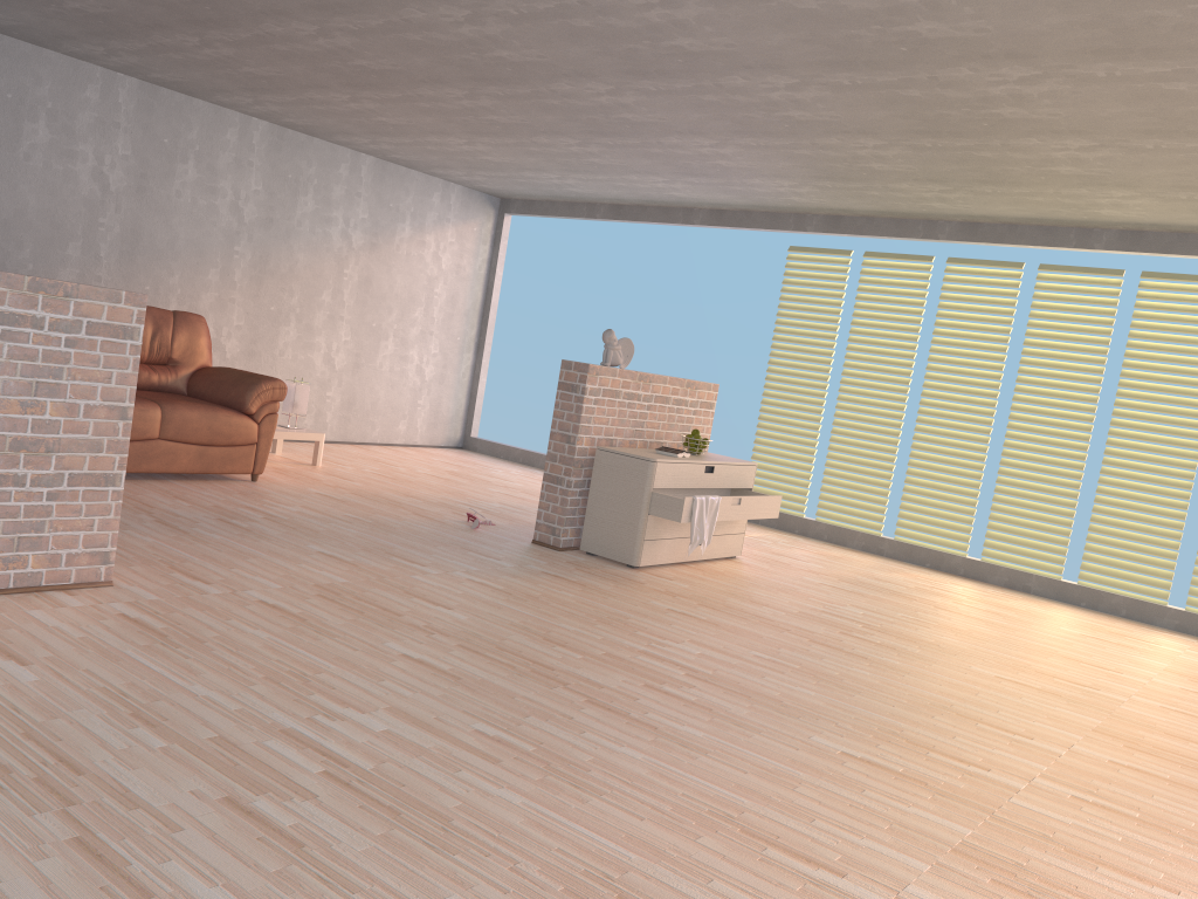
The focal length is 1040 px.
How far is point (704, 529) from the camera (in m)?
5.636
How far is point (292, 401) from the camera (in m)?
7.480
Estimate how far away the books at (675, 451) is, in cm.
602.4
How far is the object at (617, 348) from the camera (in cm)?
602.5
